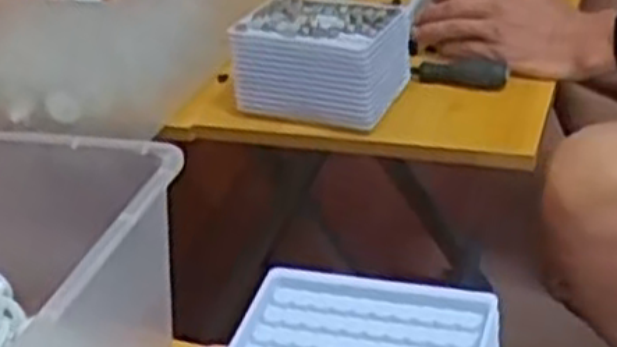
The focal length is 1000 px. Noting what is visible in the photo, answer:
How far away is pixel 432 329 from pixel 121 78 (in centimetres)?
46.6

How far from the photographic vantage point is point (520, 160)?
0.780 metres

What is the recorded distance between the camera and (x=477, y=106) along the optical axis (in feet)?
2.742

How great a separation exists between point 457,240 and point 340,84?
0.553 metres

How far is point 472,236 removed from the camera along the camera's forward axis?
1286mm

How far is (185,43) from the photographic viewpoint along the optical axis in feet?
3.002

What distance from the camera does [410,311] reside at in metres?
0.528

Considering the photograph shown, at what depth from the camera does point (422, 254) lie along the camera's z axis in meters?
1.350

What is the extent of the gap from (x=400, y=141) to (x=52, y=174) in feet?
1.020

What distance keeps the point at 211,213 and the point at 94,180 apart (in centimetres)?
75.8

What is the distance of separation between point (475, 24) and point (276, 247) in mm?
582

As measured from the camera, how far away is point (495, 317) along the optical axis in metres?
0.528

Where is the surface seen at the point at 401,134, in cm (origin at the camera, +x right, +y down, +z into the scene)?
(7.5, -3.1, 80.4)

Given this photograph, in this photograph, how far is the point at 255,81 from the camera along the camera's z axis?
2.709ft

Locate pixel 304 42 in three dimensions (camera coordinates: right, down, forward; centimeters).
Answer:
(-0.3, -10.5, 80.1)

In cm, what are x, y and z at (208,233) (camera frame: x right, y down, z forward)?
(-13.7, 8.2, 136.6)

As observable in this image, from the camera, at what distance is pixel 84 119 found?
34.58 inches

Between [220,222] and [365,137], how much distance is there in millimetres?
569
